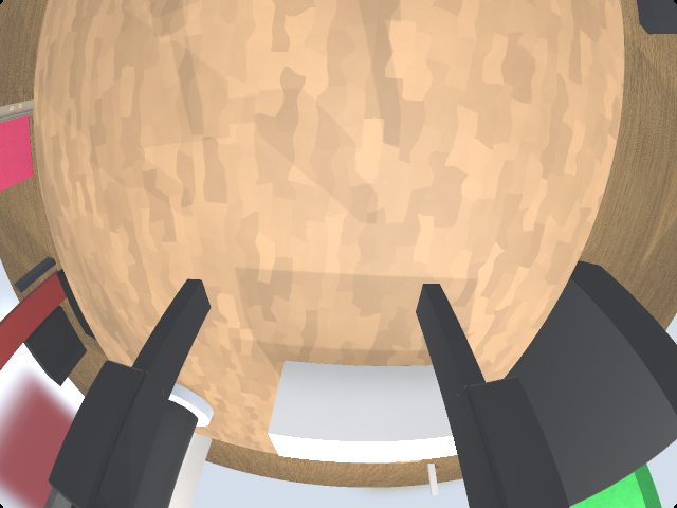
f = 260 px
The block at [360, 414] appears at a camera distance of 16.7 cm.
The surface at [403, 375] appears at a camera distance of 19.9 cm.
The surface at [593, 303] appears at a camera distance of 62.0 cm.
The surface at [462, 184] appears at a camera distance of 13.4 cm.
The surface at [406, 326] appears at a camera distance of 18.6 cm.
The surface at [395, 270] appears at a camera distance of 16.3 cm.
